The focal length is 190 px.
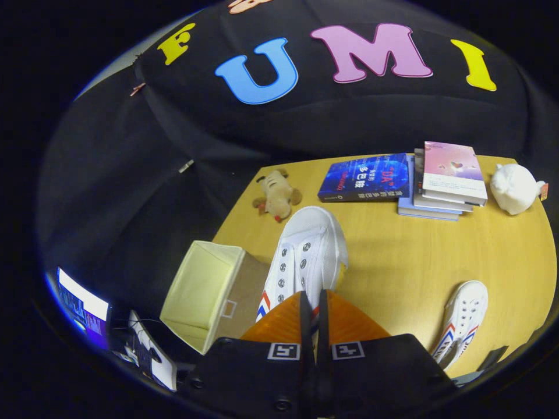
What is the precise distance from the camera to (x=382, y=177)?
1.474 feet

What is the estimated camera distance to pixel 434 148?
0.394 m

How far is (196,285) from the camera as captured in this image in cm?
44.5

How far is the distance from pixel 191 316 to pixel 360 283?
44.3 centimetres

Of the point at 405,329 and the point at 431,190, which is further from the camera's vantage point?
the point at 431,190

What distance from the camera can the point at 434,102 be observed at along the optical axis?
1.249 ft

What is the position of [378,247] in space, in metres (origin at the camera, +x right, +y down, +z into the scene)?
(0.221, 0.098, 0.382)

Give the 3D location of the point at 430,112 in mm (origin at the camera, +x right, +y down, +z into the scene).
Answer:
(488, -404, 418)

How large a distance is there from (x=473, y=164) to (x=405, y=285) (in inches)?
15.94

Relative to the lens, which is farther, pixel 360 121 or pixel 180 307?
pixel 360 121

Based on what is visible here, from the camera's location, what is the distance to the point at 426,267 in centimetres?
28.6

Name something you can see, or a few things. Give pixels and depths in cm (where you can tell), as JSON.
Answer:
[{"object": "white shoe", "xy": [306, 256]}, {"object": "open storage box", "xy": [212, 291], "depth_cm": 47.2}]

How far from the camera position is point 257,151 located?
93.3cm

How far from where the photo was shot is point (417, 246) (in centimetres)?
33.0

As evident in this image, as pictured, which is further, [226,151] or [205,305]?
[226,151]

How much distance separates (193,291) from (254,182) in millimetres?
589

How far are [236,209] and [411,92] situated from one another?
829 millimetres

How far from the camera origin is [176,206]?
3.140ft
